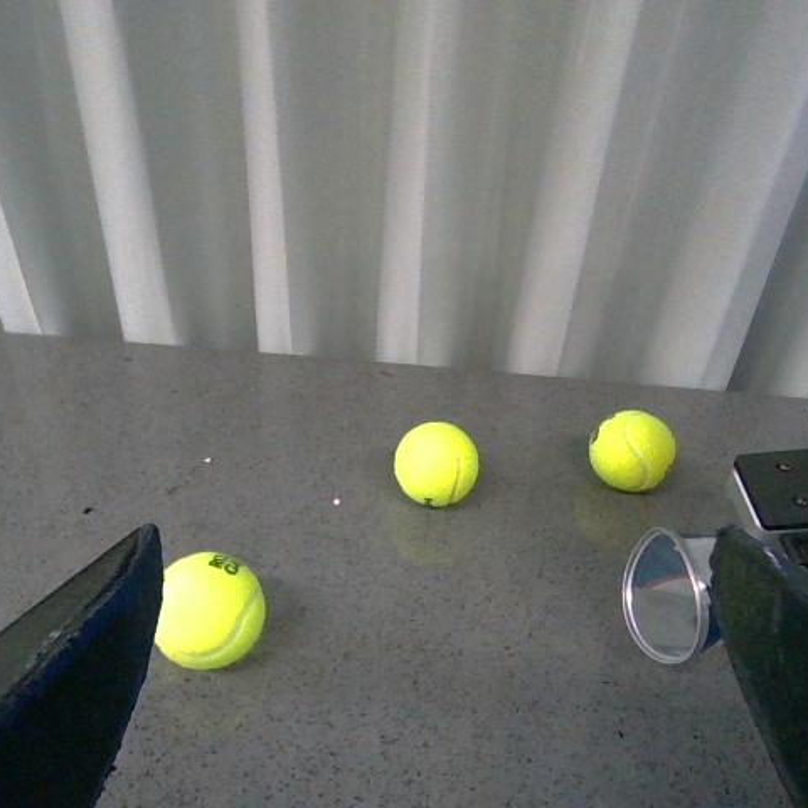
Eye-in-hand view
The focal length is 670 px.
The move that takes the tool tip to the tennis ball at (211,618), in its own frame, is 9.7 centimeters left, 21.8 centimeters down and 19.1 centimeters forward.
